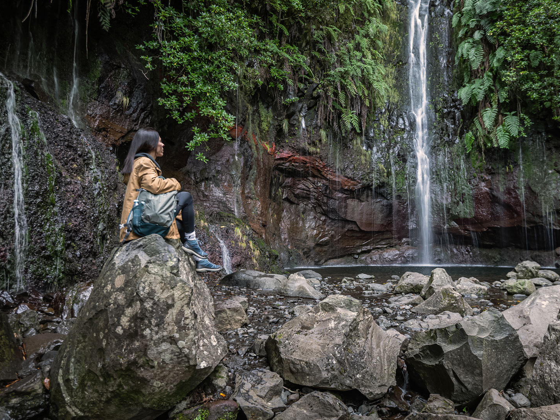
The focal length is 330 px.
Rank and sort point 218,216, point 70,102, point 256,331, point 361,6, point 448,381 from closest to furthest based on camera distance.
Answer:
point 448,381 → point 256,331 → point 70,102 → point 218,216 → point 361,6

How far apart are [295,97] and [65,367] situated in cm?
1124

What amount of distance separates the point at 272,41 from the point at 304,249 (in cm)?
774

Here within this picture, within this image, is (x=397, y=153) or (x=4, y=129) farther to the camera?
(x=397, y=153)

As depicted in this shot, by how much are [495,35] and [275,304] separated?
1304cm

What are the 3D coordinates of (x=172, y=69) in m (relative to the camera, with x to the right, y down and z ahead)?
(-2.29, -3.04, 7.46)

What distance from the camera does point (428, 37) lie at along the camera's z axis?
1474 cm

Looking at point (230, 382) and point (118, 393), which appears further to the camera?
point (230, 382)

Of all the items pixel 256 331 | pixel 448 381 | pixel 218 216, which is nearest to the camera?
pixel 448 381

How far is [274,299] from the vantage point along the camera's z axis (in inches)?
218

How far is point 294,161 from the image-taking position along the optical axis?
42.8ft

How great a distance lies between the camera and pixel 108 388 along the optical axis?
220 centimetres

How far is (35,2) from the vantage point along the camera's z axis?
611 centimetres

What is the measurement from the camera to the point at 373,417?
8.09ft

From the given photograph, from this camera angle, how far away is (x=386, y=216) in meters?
14.4

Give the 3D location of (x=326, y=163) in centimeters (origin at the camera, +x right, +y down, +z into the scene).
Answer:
(190, -187, 1346)

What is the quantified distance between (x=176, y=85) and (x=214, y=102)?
0.84 metres

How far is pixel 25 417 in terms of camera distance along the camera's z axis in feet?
7.59

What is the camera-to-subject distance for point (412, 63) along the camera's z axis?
14.8 meters

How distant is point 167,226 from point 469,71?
14.4 meters

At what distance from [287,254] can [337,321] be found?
962 centimetres

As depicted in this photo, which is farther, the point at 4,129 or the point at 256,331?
the point at 4,129

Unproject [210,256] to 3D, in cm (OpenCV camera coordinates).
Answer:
(-154, 106, 774)
